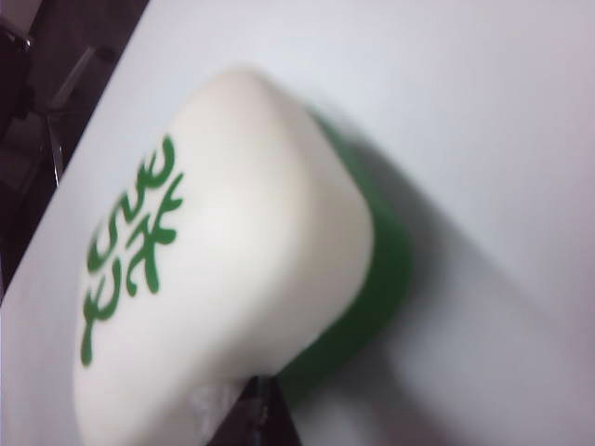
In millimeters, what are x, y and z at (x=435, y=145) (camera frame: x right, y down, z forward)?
(44, -25, 141)

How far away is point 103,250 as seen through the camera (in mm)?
131

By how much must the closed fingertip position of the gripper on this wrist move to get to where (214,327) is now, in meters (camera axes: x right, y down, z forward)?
(-0.011, -0.013, -0.001)

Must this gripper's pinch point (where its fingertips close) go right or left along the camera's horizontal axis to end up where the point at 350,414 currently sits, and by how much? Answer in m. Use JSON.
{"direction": "right", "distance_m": 0.025}

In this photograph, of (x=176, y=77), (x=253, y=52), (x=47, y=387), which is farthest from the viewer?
(x=47, y=387)

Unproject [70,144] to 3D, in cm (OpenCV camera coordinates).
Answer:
(-94.3, -31.3, 172.3)

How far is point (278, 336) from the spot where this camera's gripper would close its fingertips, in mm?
11

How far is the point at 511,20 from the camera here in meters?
0.132

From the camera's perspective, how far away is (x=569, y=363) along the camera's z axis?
0.351ft

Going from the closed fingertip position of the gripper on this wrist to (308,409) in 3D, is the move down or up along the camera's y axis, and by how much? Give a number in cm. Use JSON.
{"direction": "down", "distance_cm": 3.0}

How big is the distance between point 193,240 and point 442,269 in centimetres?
7.7

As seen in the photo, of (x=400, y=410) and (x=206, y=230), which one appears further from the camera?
(x=400, y=410)

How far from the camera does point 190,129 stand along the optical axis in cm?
12.1

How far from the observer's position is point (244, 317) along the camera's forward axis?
0.093 meters

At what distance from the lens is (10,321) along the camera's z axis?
349 mm

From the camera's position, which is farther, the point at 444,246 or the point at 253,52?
the point at 253,52

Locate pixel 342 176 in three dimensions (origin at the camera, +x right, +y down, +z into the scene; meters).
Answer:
(0.010, -0.012, 0.109)

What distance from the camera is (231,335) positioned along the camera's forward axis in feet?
0.311

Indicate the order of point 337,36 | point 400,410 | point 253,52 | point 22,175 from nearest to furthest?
1. point 400,410
2. point 337,36
3. point 253,52
4. point 22,175

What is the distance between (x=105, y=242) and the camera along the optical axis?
0.132 metres

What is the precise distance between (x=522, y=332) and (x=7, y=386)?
1.232 feet

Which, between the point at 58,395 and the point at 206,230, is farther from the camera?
the point at 58,395

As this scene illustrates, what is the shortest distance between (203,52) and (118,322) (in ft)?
0.585

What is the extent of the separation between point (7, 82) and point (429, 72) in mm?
1572

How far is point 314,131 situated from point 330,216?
0.033 metres

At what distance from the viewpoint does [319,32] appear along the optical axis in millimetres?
185
